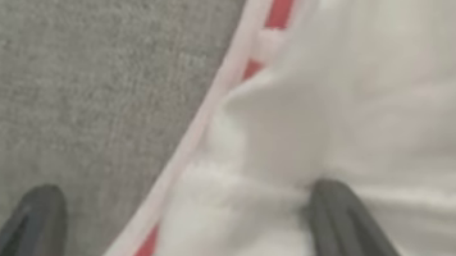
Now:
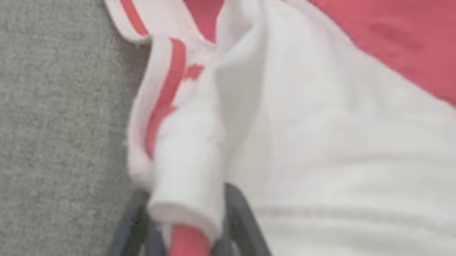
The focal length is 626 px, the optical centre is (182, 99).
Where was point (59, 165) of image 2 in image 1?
[182, 7]
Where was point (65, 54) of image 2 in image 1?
out of view
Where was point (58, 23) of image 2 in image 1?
out of view
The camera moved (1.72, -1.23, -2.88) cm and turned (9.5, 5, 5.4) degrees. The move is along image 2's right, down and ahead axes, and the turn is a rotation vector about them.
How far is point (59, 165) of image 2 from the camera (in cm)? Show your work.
Same point in image 1: (182, 7)
Lens distortion: small
Corrected for the turn = (182, 7) rotated by (-9.5, -5, -5.4) degrees = (124, 114)
Shift in x = 124 - 59 = 65 px
Pixels from centre = 124 - 182 = -58 px
Depth = (focal length * move right - pixels from centre * move ahead) / shift = (626 * 1.72 - (-58) * (-2.88)) / 65 = (1076.72 - 167.04) / 65 = 909.68 / 65 = 14.0 cm
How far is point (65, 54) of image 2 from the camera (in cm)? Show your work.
Same point in image 1: out of view, so can't triangulate
Depth by eye ~ 16.2 cm
